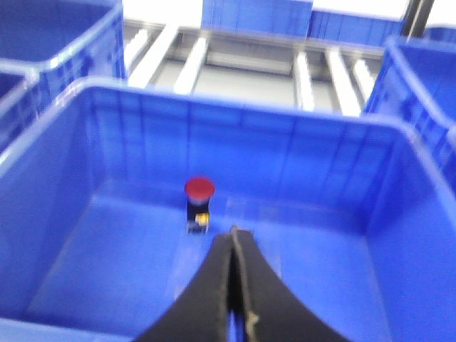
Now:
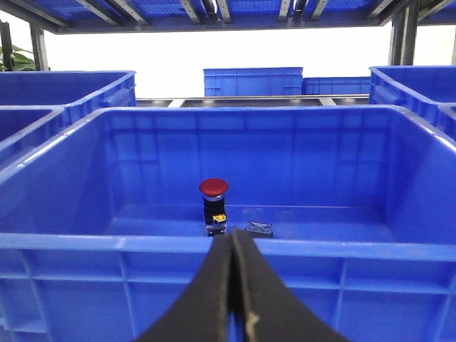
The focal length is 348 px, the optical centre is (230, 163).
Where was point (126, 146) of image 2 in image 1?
[109, 123]
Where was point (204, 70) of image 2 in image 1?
out of view
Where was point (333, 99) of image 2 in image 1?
[340, 55]
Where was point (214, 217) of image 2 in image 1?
[196, 217]
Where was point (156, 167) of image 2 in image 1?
[140, 148]
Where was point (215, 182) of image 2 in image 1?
[202, 182]
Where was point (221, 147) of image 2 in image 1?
[213, 140]
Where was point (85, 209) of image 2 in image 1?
[62, 200]
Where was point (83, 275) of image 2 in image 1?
out of view
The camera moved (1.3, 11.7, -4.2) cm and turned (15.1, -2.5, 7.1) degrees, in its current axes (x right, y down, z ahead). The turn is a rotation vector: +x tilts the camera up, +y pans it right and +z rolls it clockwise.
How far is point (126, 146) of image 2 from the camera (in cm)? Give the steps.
Match in image 1: (109, 123)
Lens distortion: small
Without the rotation = (109, 123) rotated by (-15.1, 2.5, -7.1) degrees = (126, 229)
Parallax in y = 229 - 146 = 83 px
Pixels from centre = 229 - 163 = 66 px
Depth = (focal length × move down - pixels from centre × move ahead) / parallax = (348 × 11.7 - 66 × (-4.2)) / 83 = (4071.6 - (-277.2)) / 83 = 4348.8 / 83 = 52.4 cm
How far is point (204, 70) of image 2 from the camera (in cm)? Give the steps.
Match in image 1: out of view, so can't triangulate
Depth by eye ≈ 144.0 cm
